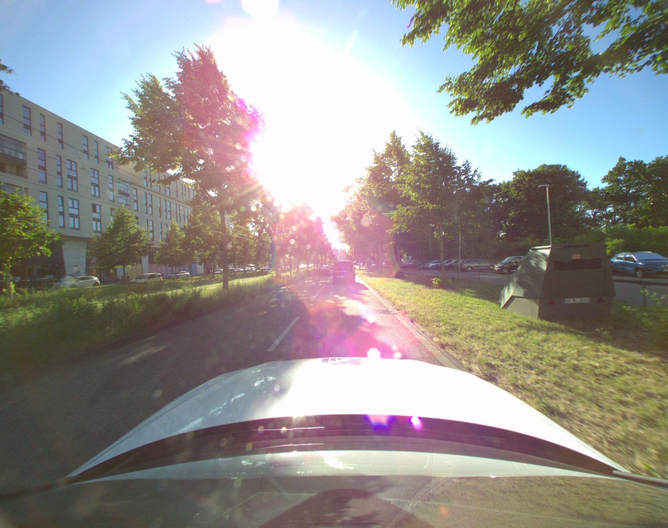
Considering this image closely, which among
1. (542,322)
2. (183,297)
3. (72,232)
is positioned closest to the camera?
(542,322)

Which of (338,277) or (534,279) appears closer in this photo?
(534,279)

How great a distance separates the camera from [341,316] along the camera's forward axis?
7257 millimetres

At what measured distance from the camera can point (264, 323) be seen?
6692 mm

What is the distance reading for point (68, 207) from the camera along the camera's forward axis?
36.7 m

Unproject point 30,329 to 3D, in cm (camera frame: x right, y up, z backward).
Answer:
(-489, -105, -397)

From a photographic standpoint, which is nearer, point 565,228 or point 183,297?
point 183,297

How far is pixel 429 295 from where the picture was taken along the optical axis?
10.2 metres

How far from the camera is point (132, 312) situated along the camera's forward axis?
5.99 m

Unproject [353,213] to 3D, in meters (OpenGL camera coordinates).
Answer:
(1.83, 5.94, -30.83)

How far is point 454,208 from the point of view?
10340mm

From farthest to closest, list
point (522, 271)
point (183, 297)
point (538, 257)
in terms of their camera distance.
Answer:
point (183, 297) > point (522, 271) > point (538, 257)

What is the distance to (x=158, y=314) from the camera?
611 cm

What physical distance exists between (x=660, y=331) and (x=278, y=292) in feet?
44.6

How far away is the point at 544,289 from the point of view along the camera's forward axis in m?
5.53

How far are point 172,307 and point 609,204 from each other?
9386 centimetres

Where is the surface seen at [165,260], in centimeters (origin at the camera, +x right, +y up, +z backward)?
(-2863, 42, -4120)

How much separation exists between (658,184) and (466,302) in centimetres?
8069

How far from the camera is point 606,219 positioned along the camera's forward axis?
230 feet

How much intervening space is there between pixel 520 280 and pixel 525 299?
510 mm

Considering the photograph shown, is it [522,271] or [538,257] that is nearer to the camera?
[538,257]

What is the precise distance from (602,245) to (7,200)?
23.3 metres

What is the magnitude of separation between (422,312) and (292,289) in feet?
34.2
